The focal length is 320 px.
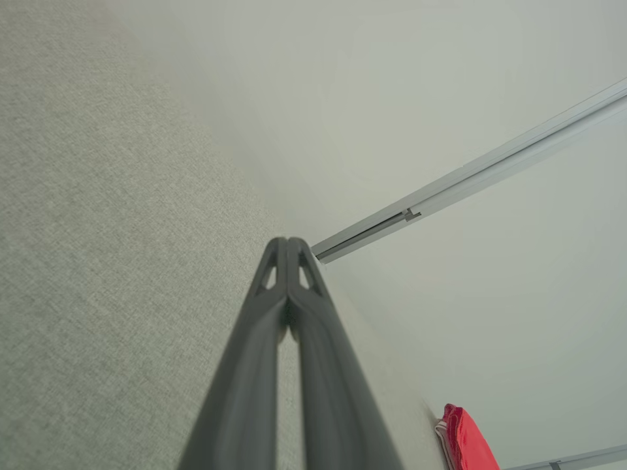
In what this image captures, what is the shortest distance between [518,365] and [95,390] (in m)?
1.095

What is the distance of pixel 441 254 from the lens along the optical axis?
79.6 centimetres

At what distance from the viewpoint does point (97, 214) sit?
0.194 metres

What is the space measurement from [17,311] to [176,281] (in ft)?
0.306

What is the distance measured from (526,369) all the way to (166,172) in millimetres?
1096

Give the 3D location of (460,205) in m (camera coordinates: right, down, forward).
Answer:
(0.328, -0.067, 0.732)

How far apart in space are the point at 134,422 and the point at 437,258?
0.756 metres

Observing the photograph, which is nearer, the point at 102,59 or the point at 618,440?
the point at 102,59

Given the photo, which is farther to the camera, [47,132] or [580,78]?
[580,78]

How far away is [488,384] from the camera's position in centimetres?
99.2

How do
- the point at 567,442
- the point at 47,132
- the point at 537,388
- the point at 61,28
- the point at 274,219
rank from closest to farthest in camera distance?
the point at 47,132 → the point at 61,28 → the point at 274,219 → the point at 537,388 → the point at 567,442

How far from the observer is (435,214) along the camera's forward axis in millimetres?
748

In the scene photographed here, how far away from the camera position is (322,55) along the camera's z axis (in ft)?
1.985

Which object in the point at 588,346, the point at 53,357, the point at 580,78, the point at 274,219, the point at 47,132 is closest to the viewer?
the point at 53,357

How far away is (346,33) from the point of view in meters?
0.584

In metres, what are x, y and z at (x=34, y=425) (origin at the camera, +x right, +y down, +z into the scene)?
(-0.119, 0.082, 0.127)

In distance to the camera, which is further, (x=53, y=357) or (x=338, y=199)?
(x=338, y=199)

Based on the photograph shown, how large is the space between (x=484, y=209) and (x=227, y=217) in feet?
2.052

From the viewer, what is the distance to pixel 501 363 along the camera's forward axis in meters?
0.948

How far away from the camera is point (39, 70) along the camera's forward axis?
0.207m

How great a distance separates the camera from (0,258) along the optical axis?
0.141 meters

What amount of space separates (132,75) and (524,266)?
34.40 inches

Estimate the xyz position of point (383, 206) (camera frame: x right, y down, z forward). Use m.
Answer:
(0.162, -0.068, 0.749)
